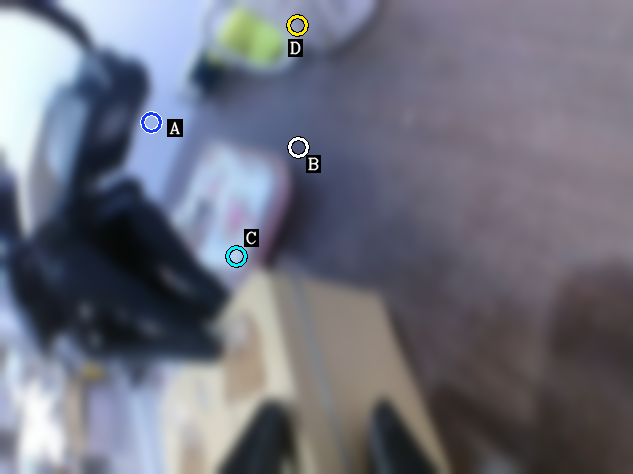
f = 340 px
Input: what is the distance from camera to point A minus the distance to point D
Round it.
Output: 0.42 m
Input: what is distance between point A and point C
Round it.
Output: 0.54 m
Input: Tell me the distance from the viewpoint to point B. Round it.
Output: 0.25 m
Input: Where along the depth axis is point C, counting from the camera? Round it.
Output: 0.27 m
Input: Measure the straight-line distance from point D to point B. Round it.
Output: 0.10 m
